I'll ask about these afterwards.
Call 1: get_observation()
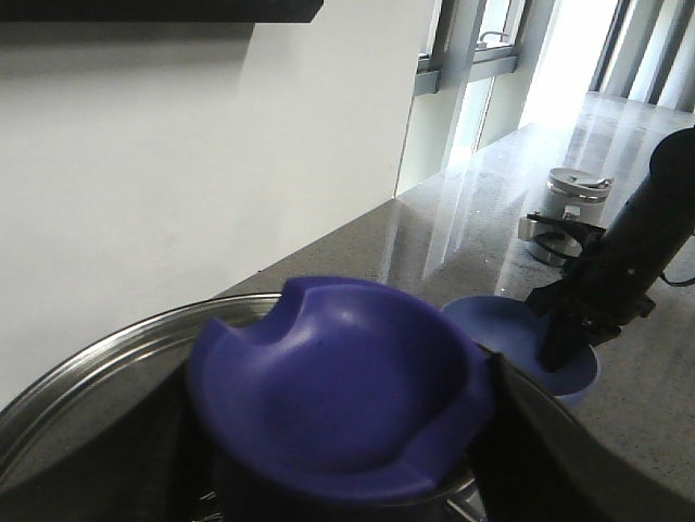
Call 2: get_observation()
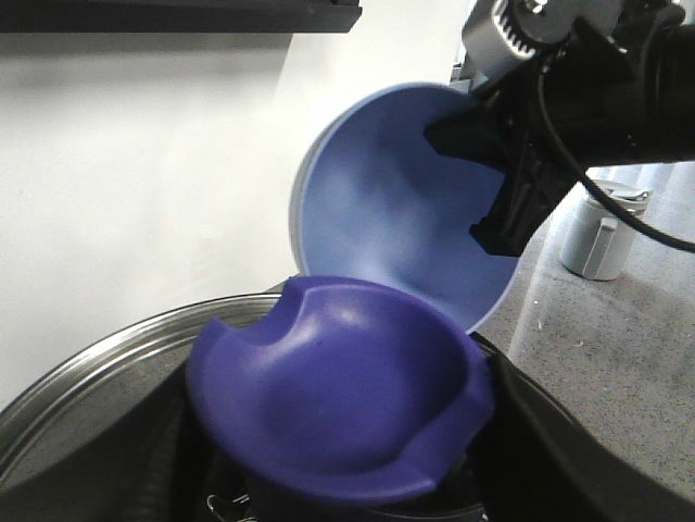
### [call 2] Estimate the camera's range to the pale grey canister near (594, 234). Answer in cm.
73.1

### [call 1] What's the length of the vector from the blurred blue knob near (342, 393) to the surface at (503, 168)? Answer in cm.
110.4

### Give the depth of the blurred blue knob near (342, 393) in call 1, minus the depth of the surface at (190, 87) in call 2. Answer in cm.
-33.1

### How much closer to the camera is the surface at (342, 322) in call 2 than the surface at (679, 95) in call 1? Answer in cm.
202.9

